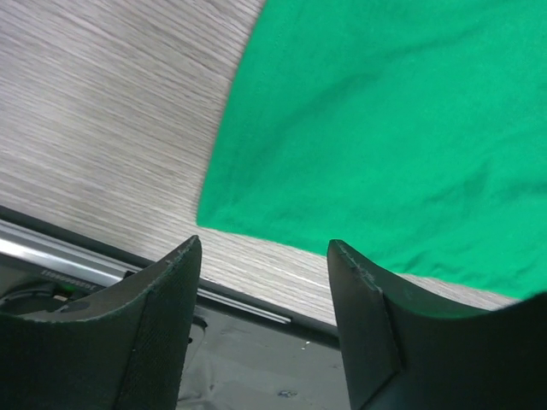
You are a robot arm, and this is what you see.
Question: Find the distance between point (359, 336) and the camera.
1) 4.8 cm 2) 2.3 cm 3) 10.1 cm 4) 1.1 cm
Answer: 3

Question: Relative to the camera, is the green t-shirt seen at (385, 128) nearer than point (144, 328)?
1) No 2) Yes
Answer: 1

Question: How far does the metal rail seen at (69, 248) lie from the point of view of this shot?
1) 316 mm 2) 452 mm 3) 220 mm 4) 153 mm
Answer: 3

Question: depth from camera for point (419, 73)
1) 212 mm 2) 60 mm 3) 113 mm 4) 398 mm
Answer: 1

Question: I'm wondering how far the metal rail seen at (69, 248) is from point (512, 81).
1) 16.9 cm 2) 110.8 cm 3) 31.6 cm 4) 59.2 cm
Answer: 3

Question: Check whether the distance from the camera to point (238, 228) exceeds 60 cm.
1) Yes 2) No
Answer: 2

